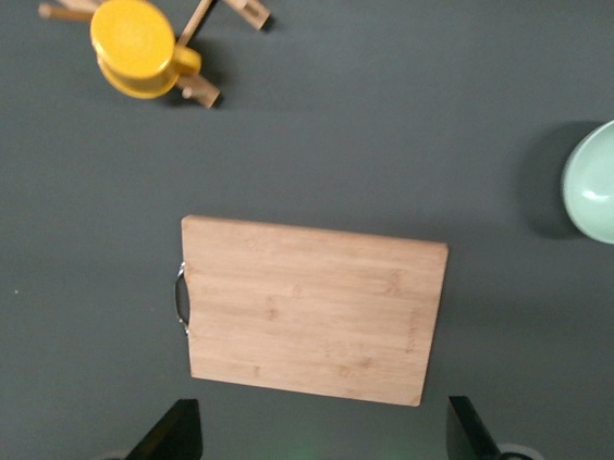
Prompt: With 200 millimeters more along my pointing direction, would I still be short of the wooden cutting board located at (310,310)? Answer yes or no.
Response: Yes

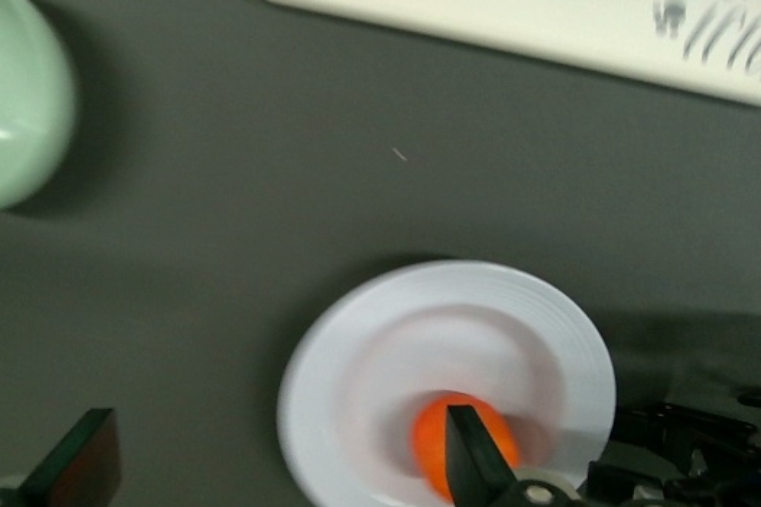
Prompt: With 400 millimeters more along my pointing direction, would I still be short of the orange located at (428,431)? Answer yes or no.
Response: No

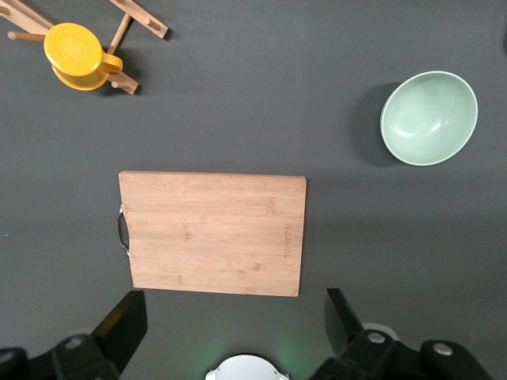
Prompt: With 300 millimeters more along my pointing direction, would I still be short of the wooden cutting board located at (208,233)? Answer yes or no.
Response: Yes

